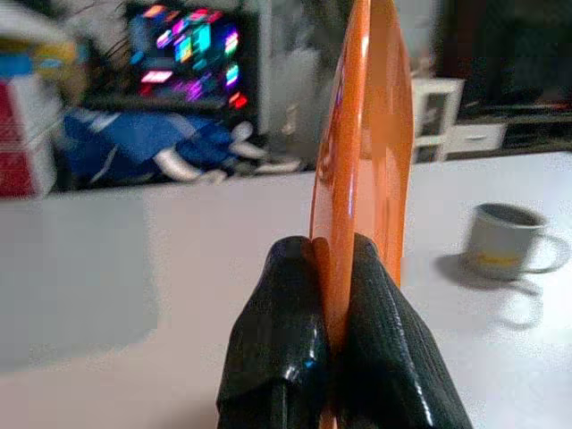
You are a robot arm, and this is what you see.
Query: Say which is more distant from the camera: pixel <143, 336> or pixel <403, 185>. Answer in a sentence.
Result: The more distant is pixel <143, 336>.
Query: So how far is pixel <50, 159> from pixel <540, 389>? Tell me briefly.
Result: Roughly 0.83 m in a straight line.
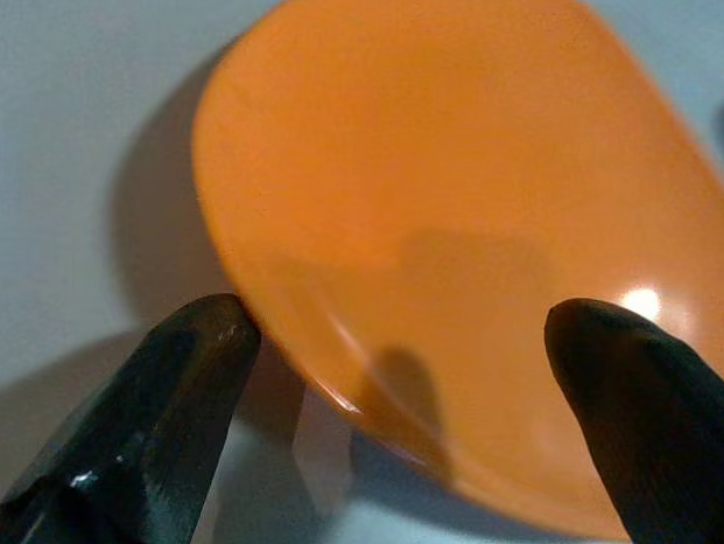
Query: Say which is more distant from the camera: pixel <264, 501> or pixel <160, 486>. Answer in a sentence.
Result: The more distant is pixel <264, 501>.
Query: So how far is pixel <69, 127> from pixel <663, 279>? Tell me briefly.
Result: Roughly 0.20 m in a straight line.
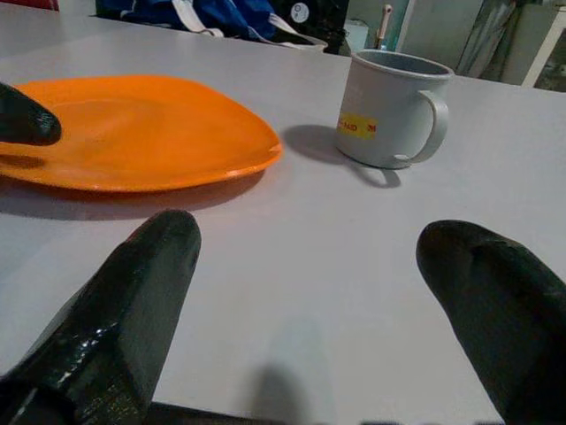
Query: Say which is more distant from the camera: pixel <91, 133> or pixel <294, 366>. Answer in a sentence.
Result: The more distant is pixel <91, 133>.
Query: So how far is pixel <91, 133> from pixel <564, 267>? Tell me briefly.
Result: Roughly 0.32 m in a straight line.
